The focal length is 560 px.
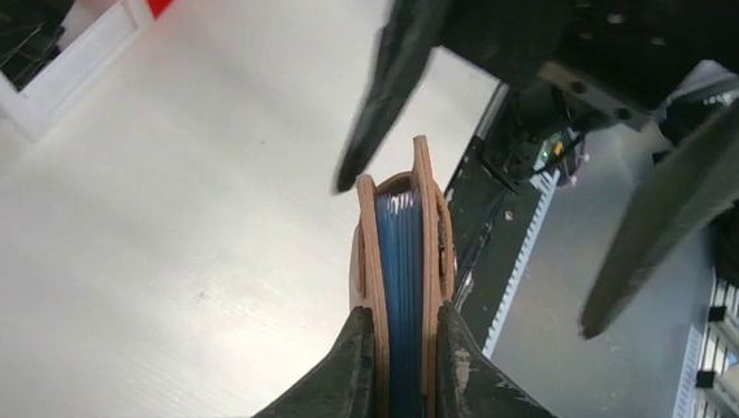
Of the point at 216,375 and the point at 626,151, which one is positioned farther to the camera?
the point at 626,151

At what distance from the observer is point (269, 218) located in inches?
18.16

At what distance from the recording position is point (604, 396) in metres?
0.641

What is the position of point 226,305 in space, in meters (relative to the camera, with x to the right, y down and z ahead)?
(-0.107, 0.073, 0.427)

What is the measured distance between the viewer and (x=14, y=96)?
1.113 ft

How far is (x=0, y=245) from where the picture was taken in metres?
0.361

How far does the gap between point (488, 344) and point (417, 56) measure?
43.7 centimetres

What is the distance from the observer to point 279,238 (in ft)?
1.516

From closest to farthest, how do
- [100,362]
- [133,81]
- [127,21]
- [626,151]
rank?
[100,362]
[127,21]
[133,81]
[626,151]

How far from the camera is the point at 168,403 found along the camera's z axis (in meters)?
0.390

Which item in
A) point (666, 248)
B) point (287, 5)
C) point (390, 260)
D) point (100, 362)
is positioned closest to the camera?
point (390, 260)

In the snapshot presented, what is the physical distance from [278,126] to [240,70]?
0.174ft

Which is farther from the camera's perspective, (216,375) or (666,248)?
(216,375)

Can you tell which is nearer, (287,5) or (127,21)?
(127,21)

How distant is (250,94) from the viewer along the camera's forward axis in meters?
0.476

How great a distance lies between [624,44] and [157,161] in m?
0.334

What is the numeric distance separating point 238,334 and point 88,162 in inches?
6.20

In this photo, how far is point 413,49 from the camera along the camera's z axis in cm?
16.9

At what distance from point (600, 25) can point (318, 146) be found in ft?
1.091

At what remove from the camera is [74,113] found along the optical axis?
401mm

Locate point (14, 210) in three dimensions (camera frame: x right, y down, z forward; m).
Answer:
(-0.222, 0.002, 0.370)

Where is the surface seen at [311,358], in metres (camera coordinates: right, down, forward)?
(-0.047, 0.122, 0.454)

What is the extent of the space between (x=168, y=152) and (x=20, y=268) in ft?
0.405
